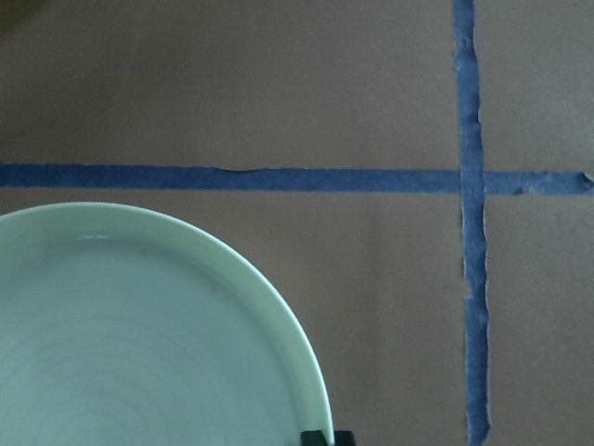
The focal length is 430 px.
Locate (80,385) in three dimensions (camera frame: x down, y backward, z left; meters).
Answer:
(0.062, -0.165, 0.083)

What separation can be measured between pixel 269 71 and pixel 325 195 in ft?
0.192

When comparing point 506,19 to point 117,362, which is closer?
point 117,362

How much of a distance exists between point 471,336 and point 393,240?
4.9 centimetres

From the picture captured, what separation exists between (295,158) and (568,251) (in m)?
0.117

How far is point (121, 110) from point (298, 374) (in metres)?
0.129

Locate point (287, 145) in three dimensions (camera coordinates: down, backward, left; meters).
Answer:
(-0.033, -0.179, 0.004)

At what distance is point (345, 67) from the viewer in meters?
0.184

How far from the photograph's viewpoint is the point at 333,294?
0.172 meters

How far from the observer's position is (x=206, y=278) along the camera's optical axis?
165 millimetres

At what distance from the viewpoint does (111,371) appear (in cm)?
16.5

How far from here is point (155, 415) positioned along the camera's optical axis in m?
0.164

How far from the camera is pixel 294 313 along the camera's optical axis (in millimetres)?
171

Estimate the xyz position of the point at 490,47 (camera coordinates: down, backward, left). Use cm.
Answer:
(-7.6, -18.5, -8.3)

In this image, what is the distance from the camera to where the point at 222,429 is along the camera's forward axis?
163 millimetres

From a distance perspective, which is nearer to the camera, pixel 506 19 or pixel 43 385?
pixel 43 385

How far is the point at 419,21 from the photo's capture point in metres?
0.186

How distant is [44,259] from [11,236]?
0.046 ft

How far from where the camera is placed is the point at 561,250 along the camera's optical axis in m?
0.175

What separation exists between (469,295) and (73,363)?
0.516 feet
